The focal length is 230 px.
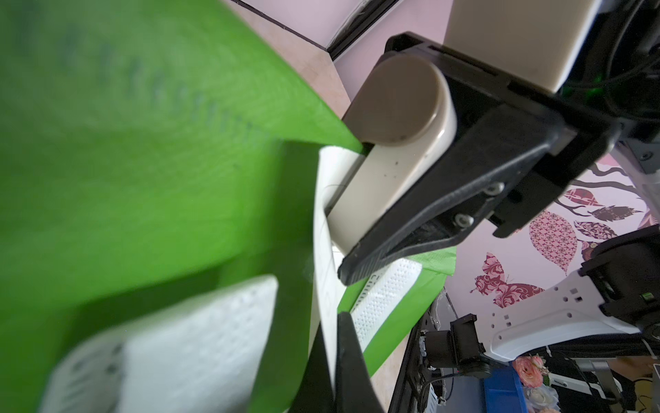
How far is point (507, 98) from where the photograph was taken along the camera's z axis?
8.9 cm

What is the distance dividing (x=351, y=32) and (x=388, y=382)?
33.58 inches

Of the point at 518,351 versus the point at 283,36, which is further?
the point at 283,36

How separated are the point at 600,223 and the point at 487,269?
273mm

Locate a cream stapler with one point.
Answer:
(389, 117)

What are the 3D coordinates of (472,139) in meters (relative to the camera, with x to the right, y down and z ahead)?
(0.050, -0.020, 0.083)

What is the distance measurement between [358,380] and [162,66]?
78 mm

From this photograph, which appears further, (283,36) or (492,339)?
(283,36)

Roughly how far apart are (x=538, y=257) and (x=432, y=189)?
0.785m

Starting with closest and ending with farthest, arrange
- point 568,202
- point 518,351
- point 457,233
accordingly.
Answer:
point 457,233 → point 518,351 → point 568,202

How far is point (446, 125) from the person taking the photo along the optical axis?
7.9 cm

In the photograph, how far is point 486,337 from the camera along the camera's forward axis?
0.405m

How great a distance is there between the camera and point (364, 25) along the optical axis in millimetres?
710

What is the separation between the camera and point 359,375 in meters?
0.064

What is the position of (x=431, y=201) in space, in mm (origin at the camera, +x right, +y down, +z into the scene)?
(34, 1, 78)

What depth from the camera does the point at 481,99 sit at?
3.57 inches

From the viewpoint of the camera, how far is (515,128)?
0.266 feet

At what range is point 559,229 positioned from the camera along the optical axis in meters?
0.597
